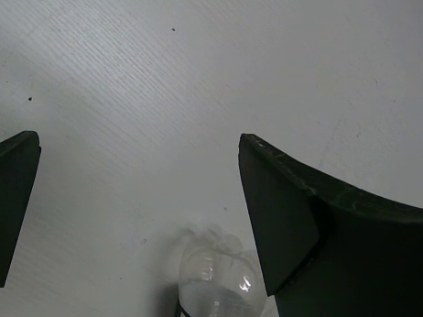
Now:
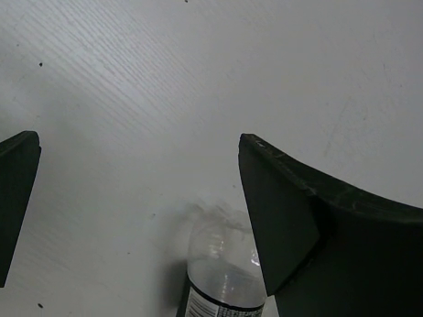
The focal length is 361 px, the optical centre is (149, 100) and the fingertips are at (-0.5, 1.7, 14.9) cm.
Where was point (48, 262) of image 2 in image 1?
[38, 289]
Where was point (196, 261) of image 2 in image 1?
[187, 284]
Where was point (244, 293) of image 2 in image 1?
out of view
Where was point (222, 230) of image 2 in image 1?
[213, 255]
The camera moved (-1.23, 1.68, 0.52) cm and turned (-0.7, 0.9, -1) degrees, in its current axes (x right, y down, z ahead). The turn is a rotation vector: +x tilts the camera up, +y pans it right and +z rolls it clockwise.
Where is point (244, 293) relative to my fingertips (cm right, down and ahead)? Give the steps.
Same point in image 1: out of view, so can't triangulate
Estimated depth ≈ 22.8 cm
Right of the camera = (x - centre x) * depth / focal length = (244 - 149) * 22.8 / 361 = 6.0 cm
Down from the camera = (y - centre y) * depth / focal length = (293 - 100) * 22.8 / 361 = 12.2 cm
From the fingertips = (right, down, depth) - fingertips = (6.0, 12.2, 22.8) - (-0.5, 1.7, 14.9) = (6.5, 10.5, 7.9) cm
Is that point where the fingertips would close? no
